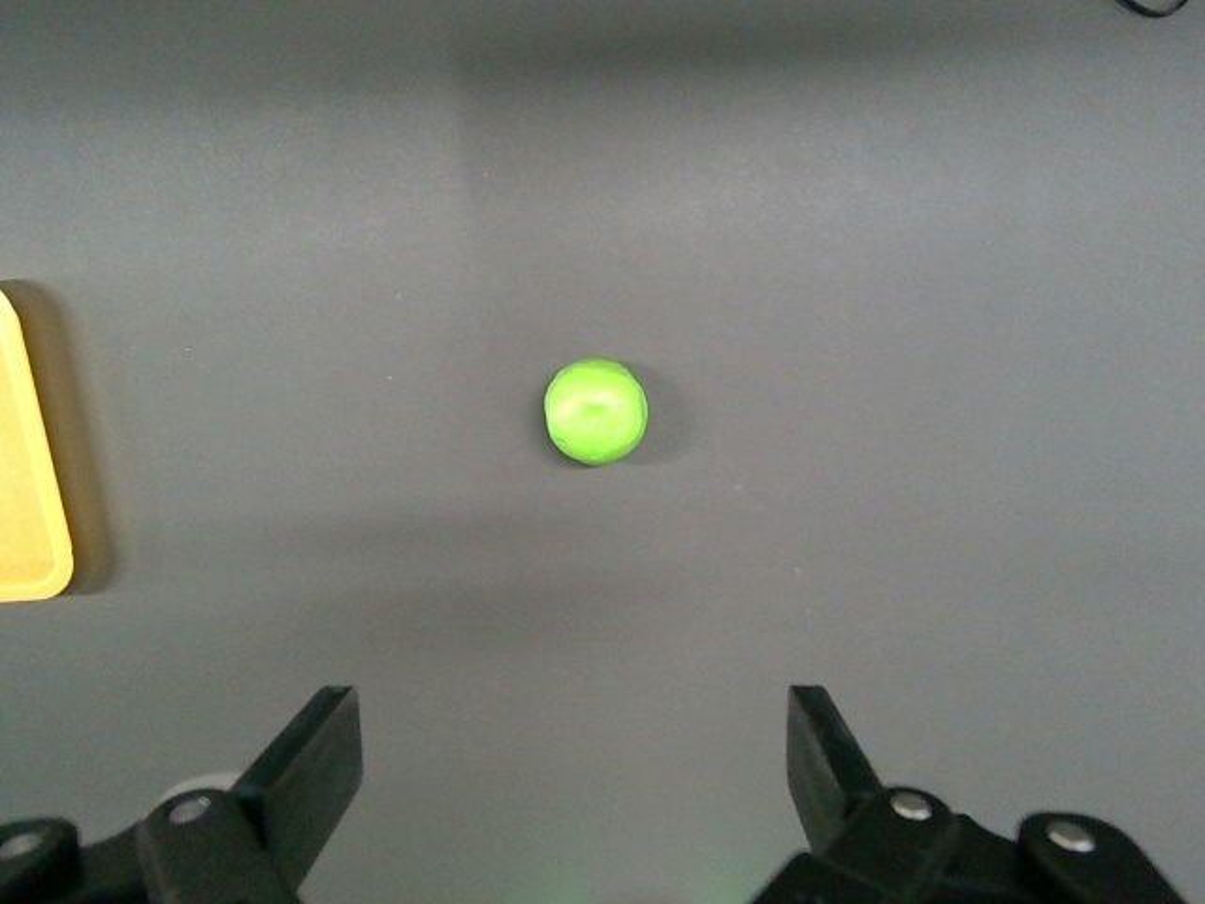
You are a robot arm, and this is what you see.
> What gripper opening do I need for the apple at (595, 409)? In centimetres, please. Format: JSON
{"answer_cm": 7.6}
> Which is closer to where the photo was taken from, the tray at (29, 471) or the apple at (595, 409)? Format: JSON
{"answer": "apple"}
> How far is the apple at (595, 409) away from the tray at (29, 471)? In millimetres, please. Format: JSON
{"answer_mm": 487}
